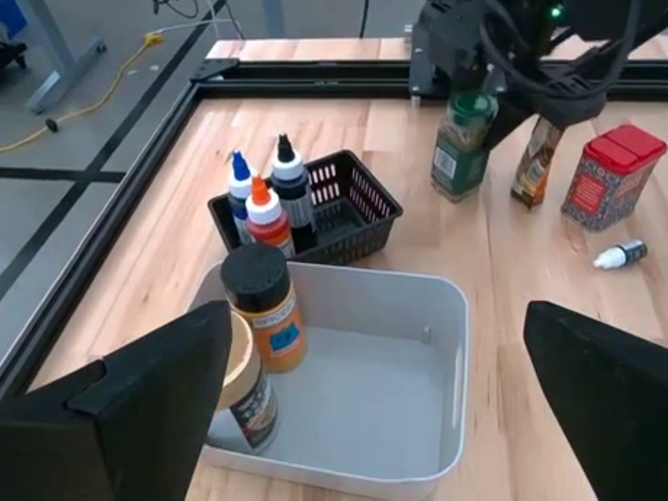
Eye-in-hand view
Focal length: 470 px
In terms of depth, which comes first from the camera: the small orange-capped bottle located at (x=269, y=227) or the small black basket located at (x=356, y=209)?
The small orange-capped bottle sits closer.
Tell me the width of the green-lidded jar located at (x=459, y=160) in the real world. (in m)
Looks like 0.050 meters.
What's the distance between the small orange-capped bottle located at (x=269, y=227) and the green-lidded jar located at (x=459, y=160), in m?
~0.207 meters
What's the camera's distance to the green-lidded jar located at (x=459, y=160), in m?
It's about 0.468 meters away.
